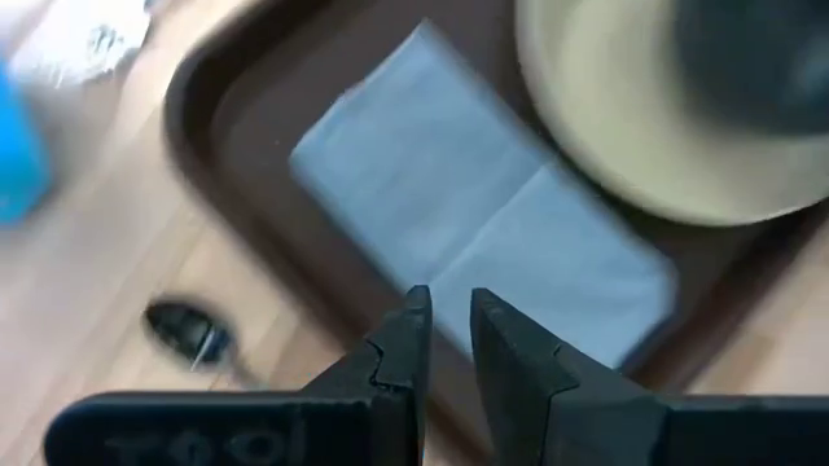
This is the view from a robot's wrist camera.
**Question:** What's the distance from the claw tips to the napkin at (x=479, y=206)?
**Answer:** 16.8 centimetres

